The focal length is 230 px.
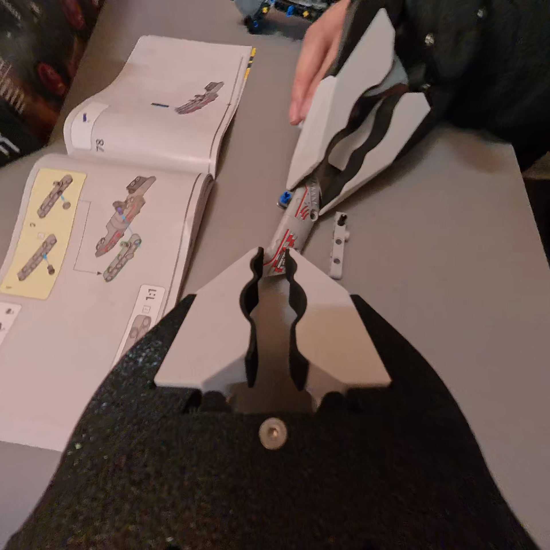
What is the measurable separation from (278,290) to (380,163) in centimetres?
11.4

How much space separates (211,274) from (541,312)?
232 millimetres

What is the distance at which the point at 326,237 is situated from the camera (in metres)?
0.18

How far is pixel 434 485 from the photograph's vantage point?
43mm

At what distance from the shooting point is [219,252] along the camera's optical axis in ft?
0.56

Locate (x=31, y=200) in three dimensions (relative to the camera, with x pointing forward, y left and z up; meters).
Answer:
(0.167, 0.176, 0.054)

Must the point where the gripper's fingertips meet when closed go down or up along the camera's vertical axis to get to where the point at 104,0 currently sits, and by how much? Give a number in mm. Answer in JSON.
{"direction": "up", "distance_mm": 328}

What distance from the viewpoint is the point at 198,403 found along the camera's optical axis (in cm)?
6.2

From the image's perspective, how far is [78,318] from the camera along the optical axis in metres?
0.15

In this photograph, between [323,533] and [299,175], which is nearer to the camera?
[323,533]

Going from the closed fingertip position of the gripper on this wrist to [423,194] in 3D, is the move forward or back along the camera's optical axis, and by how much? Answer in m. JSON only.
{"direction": "forward", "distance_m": 0.043}

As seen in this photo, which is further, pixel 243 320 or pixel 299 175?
pixel 299 175

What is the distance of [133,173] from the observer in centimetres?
17.4

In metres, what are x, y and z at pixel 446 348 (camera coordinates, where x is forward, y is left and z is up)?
(0.151, -0.112, -0.048)

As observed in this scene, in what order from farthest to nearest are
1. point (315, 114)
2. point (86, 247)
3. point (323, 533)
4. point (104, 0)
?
point (104, 0)
point (86, 247)
point (315, 114)
point (323, 533)

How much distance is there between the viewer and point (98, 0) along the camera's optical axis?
10.90 inches

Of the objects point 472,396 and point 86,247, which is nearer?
point 472,396

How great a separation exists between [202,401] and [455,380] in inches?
6.25

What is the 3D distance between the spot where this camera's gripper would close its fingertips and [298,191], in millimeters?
46

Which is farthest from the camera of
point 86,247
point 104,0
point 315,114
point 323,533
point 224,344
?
point 104,0

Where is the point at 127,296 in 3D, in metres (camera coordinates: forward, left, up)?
(0.155, 0.099, -0.014)

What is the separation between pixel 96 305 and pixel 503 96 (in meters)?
0.36

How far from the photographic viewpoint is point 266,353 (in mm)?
147

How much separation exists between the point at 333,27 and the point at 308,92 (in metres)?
0.04

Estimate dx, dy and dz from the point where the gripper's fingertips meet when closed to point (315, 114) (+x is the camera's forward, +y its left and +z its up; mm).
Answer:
(-14, -24, 82)

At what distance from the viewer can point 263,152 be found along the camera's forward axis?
20.8 centimetres

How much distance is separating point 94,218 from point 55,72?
17.3cm
